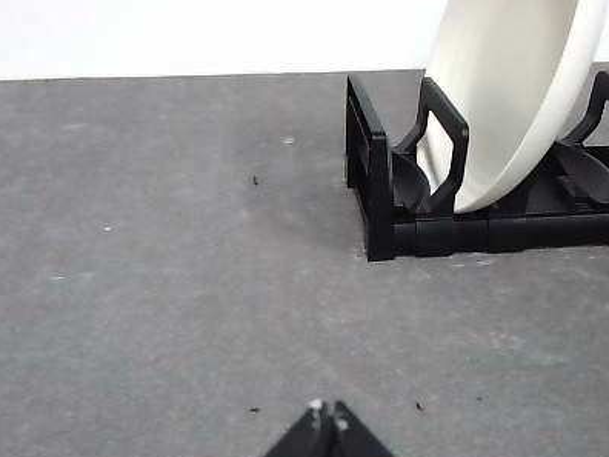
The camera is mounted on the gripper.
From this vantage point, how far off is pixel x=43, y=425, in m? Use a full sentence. The z-distance from the camera to pixel x=43, y=425 is 0.300 m.
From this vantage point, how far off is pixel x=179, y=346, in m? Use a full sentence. The z-distance from the camera to pixel x=179, y=346 is 0.347 m.
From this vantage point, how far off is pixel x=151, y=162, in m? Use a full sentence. The z-distance from the camera to pixel x=151, y=162 is 0.556 m.
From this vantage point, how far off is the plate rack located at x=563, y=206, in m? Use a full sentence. The z-distance from the camera to the plate rack located at x=563, y=206 is 0.461 m.
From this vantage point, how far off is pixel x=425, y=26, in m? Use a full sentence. The z-distance from the camera to pixel x=425, y=26 is 0.769 m.
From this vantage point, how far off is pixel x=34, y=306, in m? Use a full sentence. The z-distance from the camera to pixel x=34, y=306 is 0.381 m.
